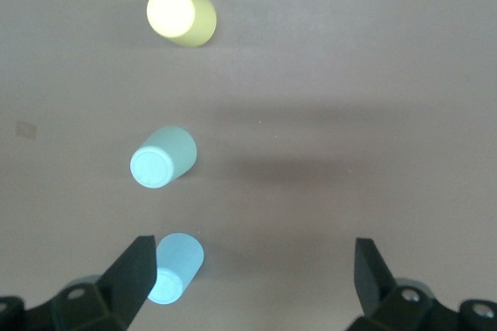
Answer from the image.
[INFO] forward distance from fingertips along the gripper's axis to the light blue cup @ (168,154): 10.5in
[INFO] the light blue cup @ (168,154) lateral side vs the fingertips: left
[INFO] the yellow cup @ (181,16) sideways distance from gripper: 4.1in left
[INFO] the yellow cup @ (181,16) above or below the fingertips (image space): above
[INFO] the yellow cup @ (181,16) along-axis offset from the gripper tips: 9.7in
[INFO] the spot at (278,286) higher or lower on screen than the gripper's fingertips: lower
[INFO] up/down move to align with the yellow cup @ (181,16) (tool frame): 6.1in up
